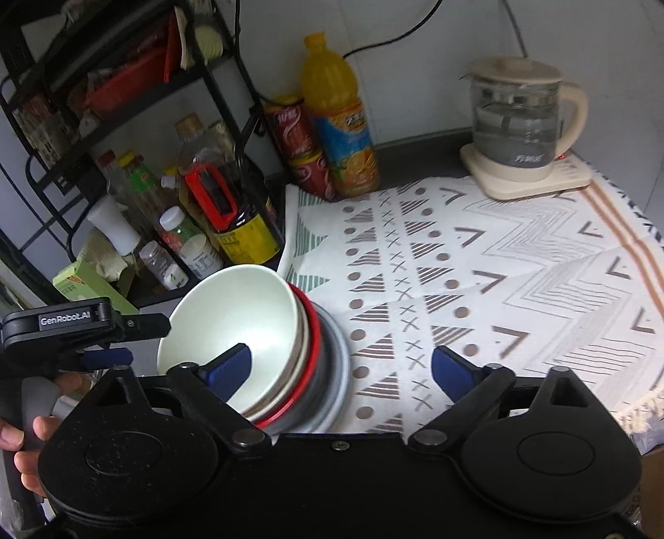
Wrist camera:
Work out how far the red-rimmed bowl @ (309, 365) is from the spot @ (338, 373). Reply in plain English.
Approximately 0.060 m.
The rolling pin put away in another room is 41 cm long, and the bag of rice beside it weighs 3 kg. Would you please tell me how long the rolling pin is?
The rolling pin is 41 cm long.
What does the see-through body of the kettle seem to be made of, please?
Clear glass
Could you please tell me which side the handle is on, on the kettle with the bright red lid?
The kettle's lid is beige rather than bright red, and its handle is on the right.
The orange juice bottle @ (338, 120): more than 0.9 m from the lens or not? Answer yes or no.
no
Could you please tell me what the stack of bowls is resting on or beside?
A counter with a patterned cloth
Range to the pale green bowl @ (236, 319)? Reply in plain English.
It's about 0.294 m away.
